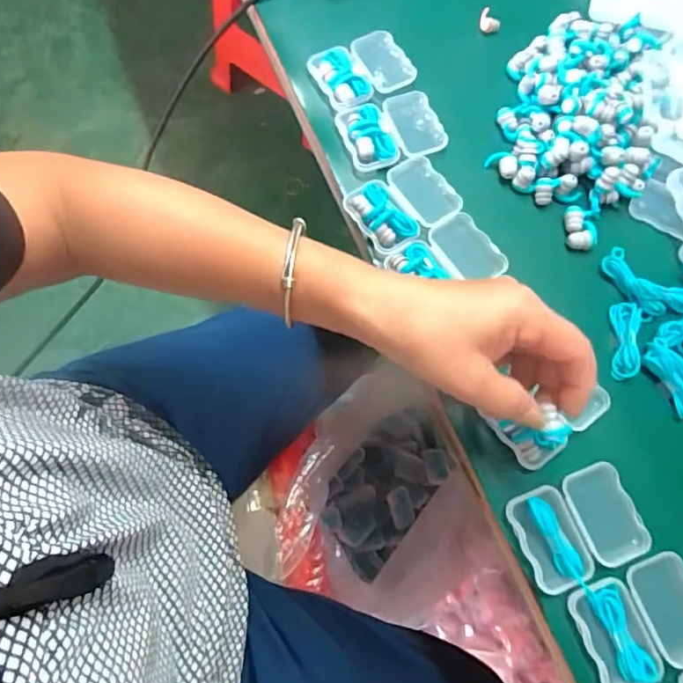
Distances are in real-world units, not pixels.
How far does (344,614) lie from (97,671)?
29.6cm

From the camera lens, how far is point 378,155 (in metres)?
0.395

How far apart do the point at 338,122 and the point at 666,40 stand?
0.916 ft

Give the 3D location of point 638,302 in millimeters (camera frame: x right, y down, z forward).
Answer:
(207, -28, 376)

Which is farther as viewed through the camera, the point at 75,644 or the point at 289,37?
the point at 289,37

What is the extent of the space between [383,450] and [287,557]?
0.315 meters

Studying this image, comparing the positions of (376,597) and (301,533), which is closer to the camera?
(301,533)

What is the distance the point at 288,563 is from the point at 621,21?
58.1 cm

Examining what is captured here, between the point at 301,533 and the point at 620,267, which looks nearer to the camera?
the point at 620,267

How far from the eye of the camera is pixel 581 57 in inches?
16.20

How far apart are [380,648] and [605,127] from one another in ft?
1.565

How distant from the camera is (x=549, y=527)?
32.8 centimetres

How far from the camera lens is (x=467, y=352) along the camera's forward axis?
0.860ft

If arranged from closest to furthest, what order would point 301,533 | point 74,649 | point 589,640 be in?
point 74,649 < point 589,640 < point 301,533

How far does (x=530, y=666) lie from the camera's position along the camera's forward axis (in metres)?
0.852

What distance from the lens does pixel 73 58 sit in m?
1.325

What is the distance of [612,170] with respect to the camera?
38.3cm

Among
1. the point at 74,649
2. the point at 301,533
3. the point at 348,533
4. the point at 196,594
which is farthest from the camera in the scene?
the point at 348,533

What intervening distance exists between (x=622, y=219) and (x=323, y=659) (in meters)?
0.433

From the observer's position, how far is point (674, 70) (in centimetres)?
42.3

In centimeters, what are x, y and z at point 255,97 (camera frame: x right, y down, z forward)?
(-21.2, -60.2, 127.7)

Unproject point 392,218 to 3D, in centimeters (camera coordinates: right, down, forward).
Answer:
(3.6, -8.8, 37.6)

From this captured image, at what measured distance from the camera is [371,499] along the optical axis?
788 millimetres
